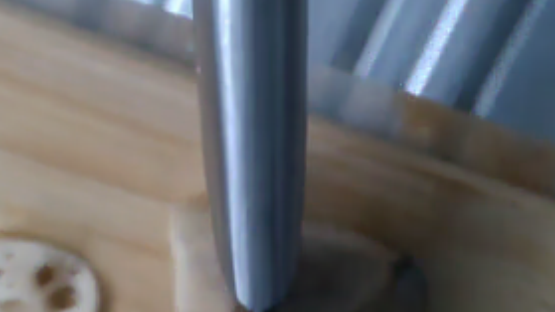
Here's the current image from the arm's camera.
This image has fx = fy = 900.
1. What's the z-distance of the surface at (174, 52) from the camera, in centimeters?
28.6
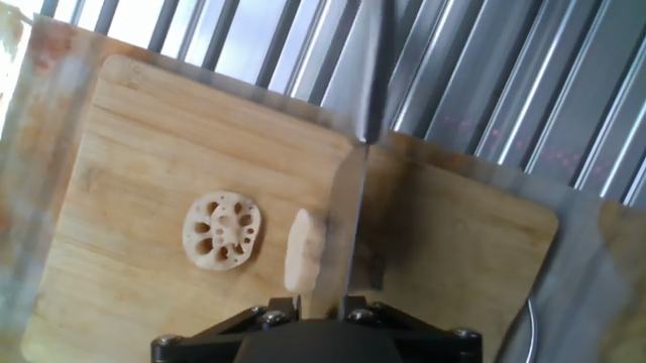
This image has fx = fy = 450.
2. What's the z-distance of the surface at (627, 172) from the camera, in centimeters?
33.8
